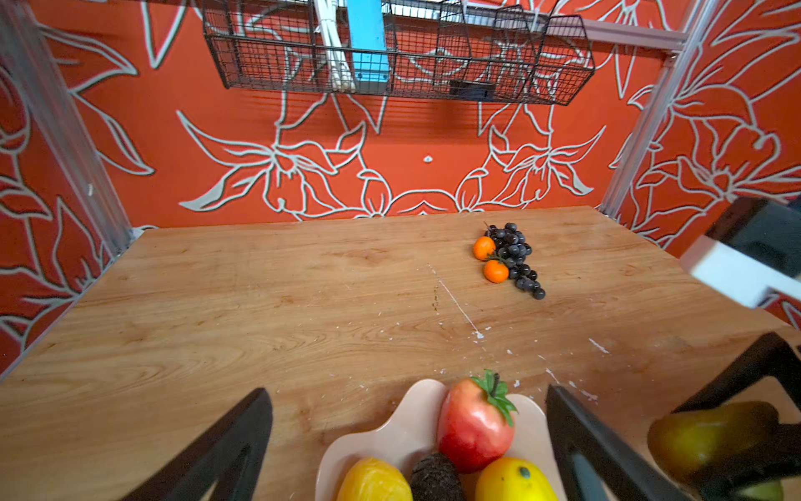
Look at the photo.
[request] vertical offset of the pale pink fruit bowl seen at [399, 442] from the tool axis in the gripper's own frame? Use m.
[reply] down by 0.178
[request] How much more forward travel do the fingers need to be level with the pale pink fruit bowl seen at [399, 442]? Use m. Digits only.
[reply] 0.089
